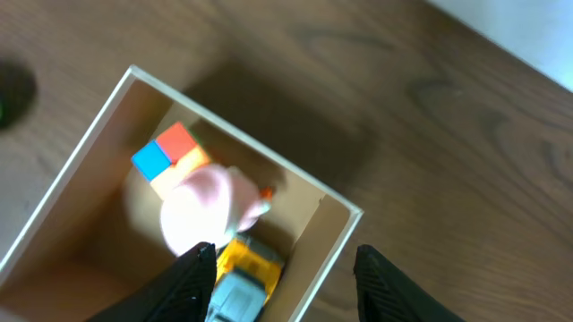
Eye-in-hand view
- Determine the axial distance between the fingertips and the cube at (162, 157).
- 13.3cm
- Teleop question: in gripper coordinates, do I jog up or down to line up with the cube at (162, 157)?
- down
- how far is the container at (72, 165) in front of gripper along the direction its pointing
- 9.3cm
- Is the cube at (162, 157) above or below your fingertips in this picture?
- above
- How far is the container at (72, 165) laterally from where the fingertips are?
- left by 13.5cm
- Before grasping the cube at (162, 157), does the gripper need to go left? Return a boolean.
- true
